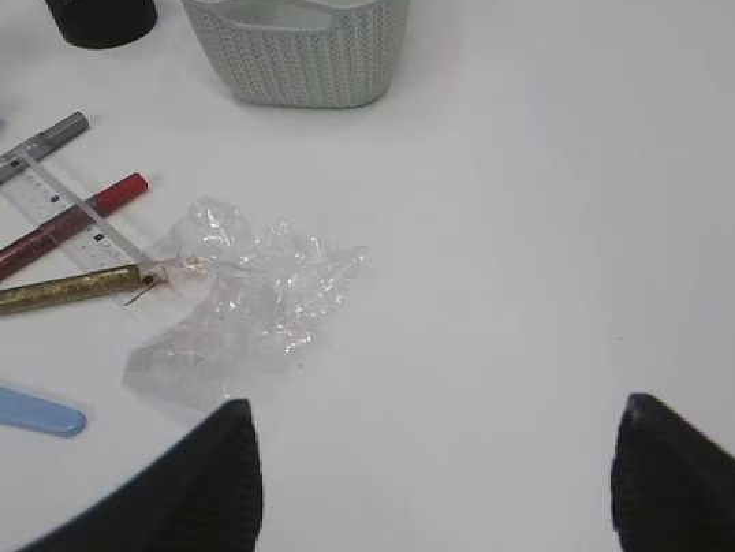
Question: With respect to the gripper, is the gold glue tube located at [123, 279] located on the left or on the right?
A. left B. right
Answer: A

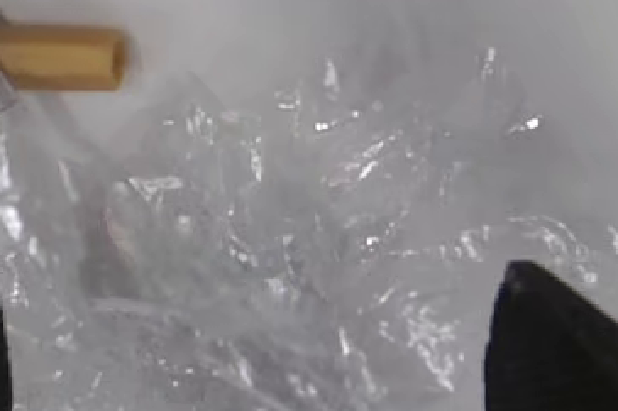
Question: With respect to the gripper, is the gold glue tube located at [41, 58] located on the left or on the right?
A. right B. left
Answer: B

